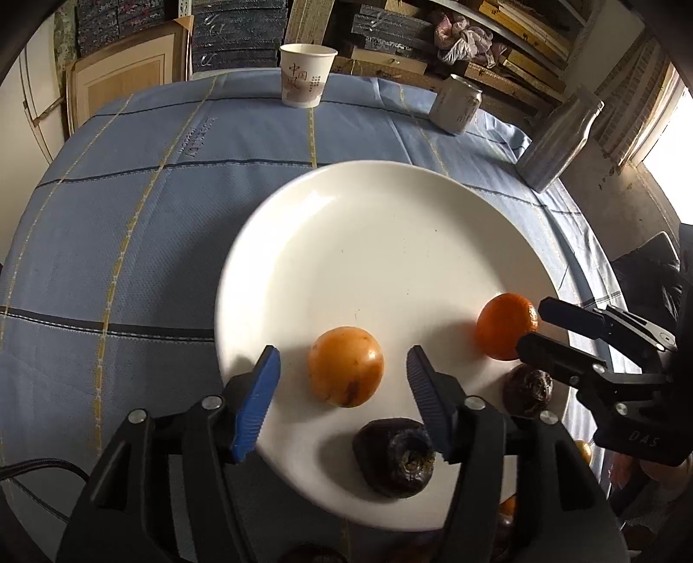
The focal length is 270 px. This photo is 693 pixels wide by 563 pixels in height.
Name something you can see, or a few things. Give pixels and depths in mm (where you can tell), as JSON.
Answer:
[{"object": "pale orange fruit", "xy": [345, 366], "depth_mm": 117}, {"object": "tangerine", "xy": [504, 325], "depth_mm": 147}, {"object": "paper cup", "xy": [306, 75], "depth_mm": 247}, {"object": "drink can", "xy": [456, 108], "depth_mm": 299}, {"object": "white plate", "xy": [368, 242], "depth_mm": 190}, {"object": "silver bottle", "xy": [558, 143]}]

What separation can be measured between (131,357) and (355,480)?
5.92 inches

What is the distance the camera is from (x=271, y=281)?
151 millimetres

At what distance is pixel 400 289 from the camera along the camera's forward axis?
17.9 cm

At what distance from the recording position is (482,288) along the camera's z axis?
0.649ft

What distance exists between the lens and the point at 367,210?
19.9 centimetres

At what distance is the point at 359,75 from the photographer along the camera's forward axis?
89.8cm

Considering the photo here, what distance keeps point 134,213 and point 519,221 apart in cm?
41.3

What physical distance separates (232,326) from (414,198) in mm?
175

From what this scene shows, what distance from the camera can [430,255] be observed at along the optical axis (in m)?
0.200

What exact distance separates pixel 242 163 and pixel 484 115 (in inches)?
18.83

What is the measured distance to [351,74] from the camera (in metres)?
0.894

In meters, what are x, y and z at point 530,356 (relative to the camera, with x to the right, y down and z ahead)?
(0.099, 0.037, 0.112)

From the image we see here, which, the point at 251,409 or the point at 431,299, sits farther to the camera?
the point at 431,299

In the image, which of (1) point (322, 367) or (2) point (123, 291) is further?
(2) point (123, 291)

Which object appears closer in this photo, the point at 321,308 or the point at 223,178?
the point at 321,308

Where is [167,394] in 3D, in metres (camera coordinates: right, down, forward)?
(-0.104, 0.064, 0.123)

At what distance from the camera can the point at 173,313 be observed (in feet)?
0.479
